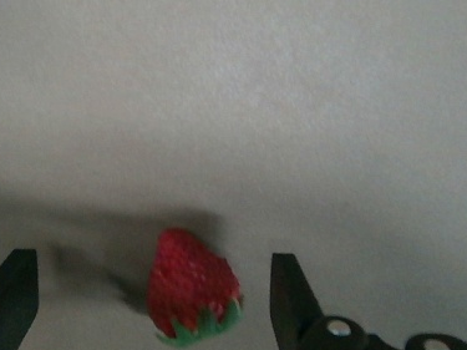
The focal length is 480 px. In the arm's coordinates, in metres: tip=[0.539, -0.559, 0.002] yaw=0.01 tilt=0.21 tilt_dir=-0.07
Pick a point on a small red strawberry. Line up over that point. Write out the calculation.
Small red strawberry: at (193, 292)
Where the gripper would land: (154, 287)
Error right in the image ≈ 0.009 m
Error up in the image ≈ 0.009 m
Image right, in the arm's axes = (cos(yaw), sin(yaw)) = (cos(0.01), sin(0.01)) = (1.000, 0.010)
Image up, in the arm's axes = (-sin(yaw), cos(yaw)) = (-0.010, 1.000)
Move = error right · image right + error up · image up = 0.009 · (1.000, 0.010) + 0.009 · (-0.010, 1.000) = (0.009, 0.009) m
New position = tip + move = (0.539, -0.559) + (0.009, 0.009) = (0.548, -0.550) m
Length of the move = √(0.009² + 0.009²) = 0.013 m
Lined up before the move (within 0.02 m)? 0.013 < 0.02, so yes
